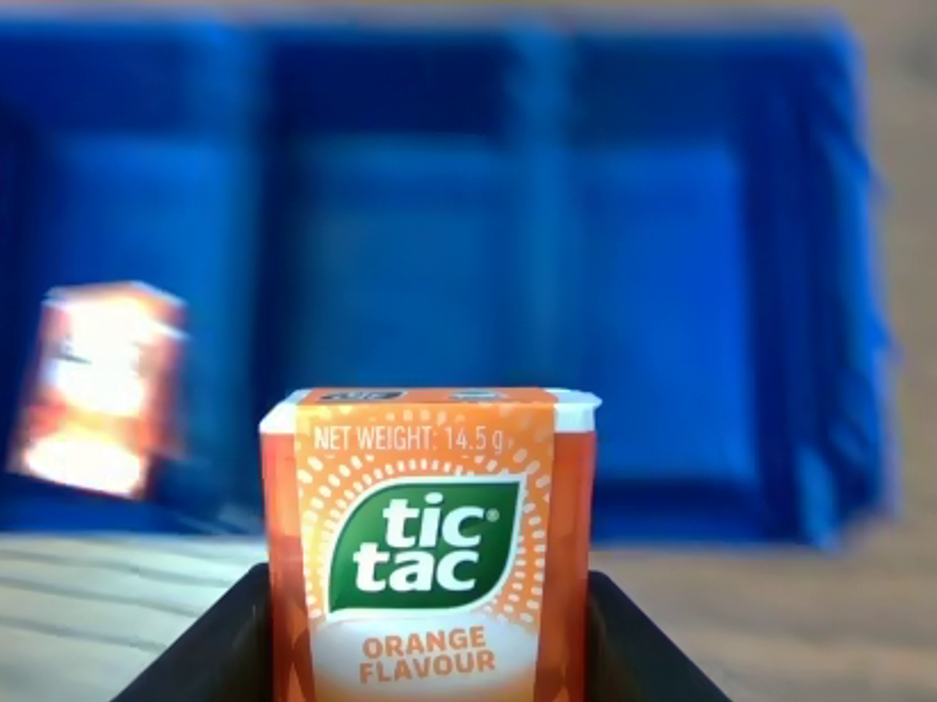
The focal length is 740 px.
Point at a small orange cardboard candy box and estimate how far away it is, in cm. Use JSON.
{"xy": [99, 420], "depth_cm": 24.7}
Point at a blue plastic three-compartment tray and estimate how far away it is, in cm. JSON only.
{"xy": [479, 254], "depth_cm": 30.1}
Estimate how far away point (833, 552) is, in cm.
28.6
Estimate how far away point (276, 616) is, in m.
0.079
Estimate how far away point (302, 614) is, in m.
0.077
